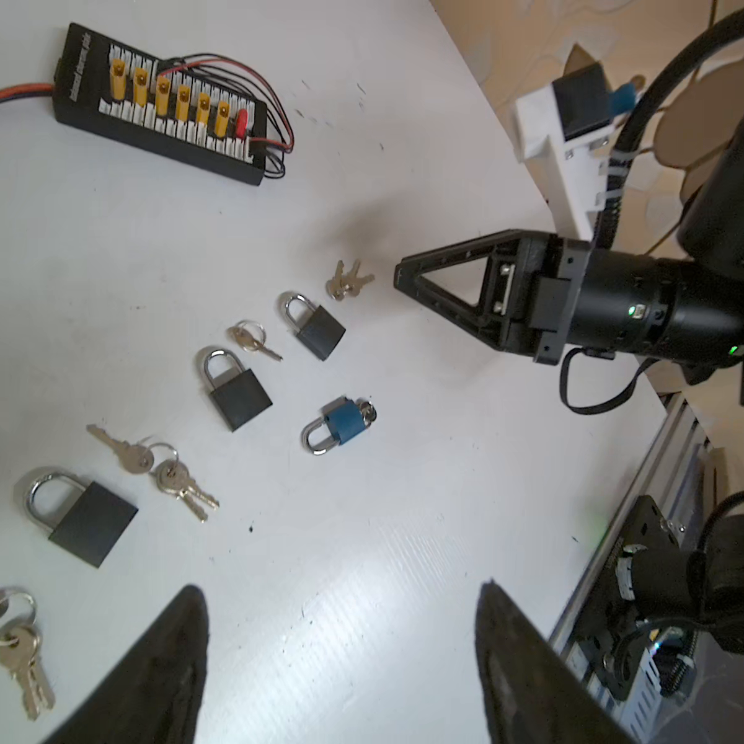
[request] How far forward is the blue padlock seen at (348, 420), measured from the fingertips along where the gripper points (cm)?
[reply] ~19.7 centimeters.
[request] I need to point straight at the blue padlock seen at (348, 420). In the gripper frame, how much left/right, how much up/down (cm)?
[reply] Right by 0.6 centimeters, down by 7.9 centimeters.
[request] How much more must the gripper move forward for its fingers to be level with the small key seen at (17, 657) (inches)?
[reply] ~2.2 inches.
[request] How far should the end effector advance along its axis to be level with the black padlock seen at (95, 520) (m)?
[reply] ~0.101 meters.
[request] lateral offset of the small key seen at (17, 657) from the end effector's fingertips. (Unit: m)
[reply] Left by 0.151 meters.
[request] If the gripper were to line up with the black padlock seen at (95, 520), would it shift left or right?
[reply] Left.
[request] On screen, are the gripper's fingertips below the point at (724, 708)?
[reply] No.
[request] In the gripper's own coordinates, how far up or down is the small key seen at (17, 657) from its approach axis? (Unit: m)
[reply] Down by 0.110 meters.
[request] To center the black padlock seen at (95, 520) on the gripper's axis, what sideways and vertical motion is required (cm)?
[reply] Left by 12.8 centimeters, down by 7.4 centimeters.
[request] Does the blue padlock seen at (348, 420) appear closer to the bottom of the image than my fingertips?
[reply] No.
